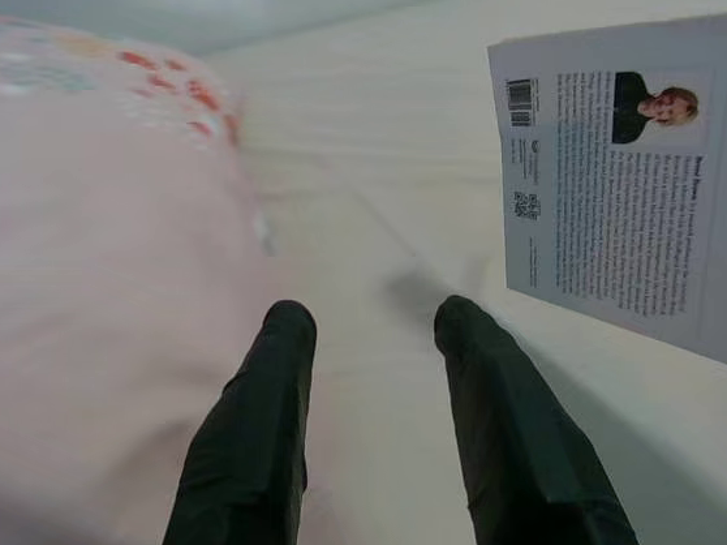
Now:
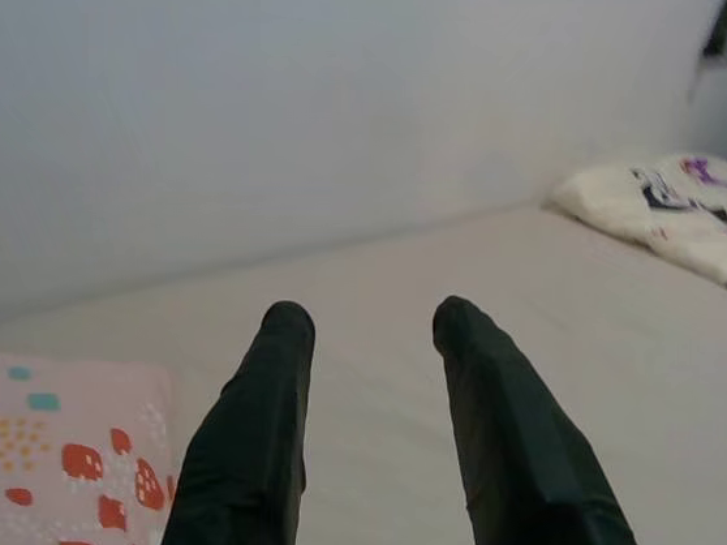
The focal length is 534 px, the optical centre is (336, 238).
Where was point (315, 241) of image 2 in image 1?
out of view
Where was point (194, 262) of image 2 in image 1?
[266, 24]
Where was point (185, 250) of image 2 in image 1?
[255, 11]
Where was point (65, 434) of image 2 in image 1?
[124, 50]
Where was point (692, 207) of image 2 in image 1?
out of view
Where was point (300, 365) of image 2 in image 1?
on the gripper
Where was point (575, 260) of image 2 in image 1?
out of view
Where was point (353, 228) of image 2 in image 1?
out of view
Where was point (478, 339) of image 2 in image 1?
on the gripper
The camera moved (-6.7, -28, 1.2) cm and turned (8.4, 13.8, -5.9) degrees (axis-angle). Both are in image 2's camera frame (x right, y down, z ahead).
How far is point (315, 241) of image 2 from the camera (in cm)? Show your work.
Match in image 1: out of view, so can't triangulate
Depth by eye ≈ 93.9 cm
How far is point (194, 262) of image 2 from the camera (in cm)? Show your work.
Match in image 1: (266, 24)
Lens distortion: small
With the camera's turn undone = (266, 24) rotated by (-8.4, -13.8, 5.9) degrees = (154, 89)
Parallax in y = 89 - 262 = -173 px
Pixels from centre = 89 - 238 = -149 px
Depth = (focal length · move down - pixels from centre · move ahead) / parallax = (534 · (-28) - (-149) · 1.2) / (-173) = (-14952 - (-178.8)) / (-173) = -14773.2 / (-173) = 85.4 cm
